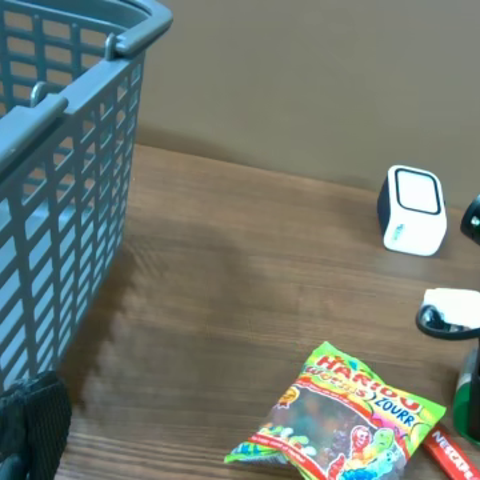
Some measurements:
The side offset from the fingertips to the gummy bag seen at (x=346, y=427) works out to 4.6 cm right.
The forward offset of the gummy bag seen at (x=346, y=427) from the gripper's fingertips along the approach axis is 18.7 cm.
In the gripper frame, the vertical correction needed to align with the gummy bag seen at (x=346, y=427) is 23.0 cm down.
